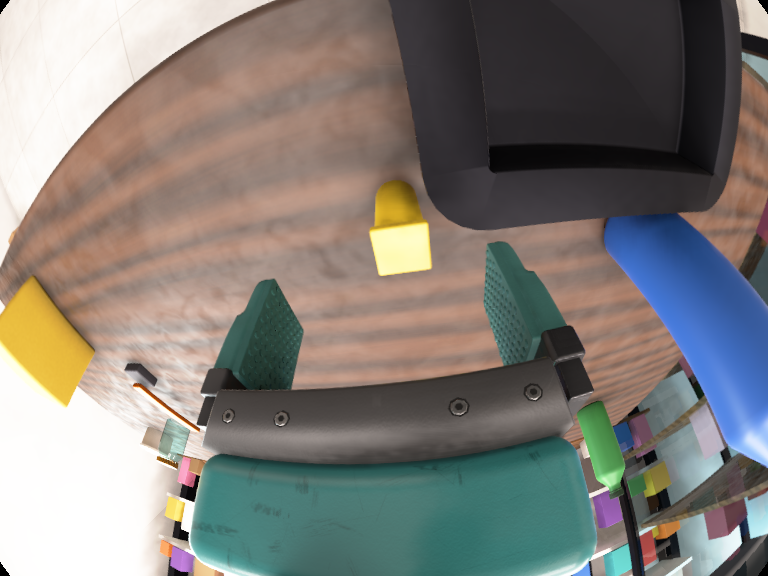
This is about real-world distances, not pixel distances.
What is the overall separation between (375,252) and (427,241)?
0.026 m

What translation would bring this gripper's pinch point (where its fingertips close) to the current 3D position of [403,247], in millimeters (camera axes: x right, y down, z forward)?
(10, -22, 5)

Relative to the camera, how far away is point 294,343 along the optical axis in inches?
5.28

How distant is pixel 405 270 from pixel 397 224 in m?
0.026

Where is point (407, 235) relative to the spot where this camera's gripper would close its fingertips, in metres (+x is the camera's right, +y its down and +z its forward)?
(0.011, -0.027, 0.001)

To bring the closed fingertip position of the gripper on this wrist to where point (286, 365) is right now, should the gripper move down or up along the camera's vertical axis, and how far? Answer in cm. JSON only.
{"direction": "down", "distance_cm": 3.4}

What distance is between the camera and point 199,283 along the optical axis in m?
0.234

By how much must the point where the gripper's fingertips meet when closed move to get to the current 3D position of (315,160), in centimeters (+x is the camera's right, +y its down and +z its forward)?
(-4.4, -8.4, 3.6)

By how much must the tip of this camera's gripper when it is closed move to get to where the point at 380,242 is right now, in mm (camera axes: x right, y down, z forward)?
(-2, -24, 3)

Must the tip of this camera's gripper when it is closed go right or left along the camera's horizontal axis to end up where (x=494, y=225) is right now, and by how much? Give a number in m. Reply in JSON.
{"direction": "right", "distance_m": 0.060}

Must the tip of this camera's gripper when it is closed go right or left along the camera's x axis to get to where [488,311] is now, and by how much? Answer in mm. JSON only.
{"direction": "right", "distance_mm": 50}

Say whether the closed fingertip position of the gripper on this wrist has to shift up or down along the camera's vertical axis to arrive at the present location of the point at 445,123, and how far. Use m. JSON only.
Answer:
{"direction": "up", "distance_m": 0.075}

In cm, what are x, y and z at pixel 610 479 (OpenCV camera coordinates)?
(43.9, 37.1, 33.5)

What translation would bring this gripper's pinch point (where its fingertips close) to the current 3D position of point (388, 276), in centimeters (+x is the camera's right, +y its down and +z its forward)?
(0.4, -1.1, 10.1)

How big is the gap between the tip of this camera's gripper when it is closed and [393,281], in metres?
0.105

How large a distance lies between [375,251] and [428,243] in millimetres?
26

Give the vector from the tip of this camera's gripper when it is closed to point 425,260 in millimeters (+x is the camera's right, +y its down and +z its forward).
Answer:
(21, -16, 11)

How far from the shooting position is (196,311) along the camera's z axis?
0.259 meters

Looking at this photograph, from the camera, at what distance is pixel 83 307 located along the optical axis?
260 mm

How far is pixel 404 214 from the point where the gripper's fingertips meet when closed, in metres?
0.041
